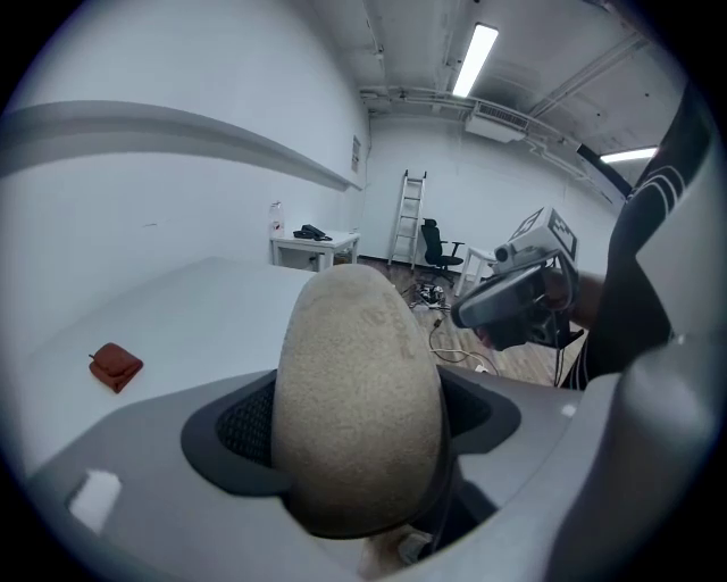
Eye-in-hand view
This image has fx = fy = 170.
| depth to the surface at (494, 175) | 2.495 m |
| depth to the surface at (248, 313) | 0.391 m |
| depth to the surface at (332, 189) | 2.177 m |
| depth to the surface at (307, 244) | 1.245 m |
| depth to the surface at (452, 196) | 2.840 m |
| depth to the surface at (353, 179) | 2.507 m |
